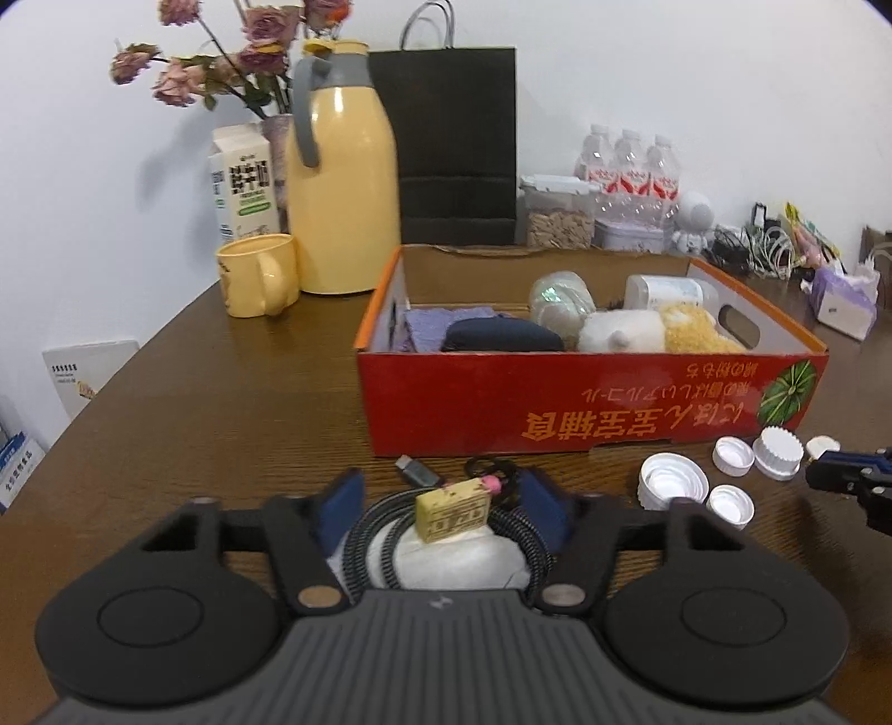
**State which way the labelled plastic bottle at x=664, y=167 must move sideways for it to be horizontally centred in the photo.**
left

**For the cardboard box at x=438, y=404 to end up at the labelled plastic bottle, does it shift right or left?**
right

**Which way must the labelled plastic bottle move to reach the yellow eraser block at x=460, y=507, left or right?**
left

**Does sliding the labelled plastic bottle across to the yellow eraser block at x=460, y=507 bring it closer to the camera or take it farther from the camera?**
closer

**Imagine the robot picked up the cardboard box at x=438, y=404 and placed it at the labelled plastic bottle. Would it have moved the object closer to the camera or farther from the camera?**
farther

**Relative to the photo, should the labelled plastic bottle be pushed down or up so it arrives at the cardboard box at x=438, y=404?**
down

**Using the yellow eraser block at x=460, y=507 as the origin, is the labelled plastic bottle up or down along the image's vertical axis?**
up

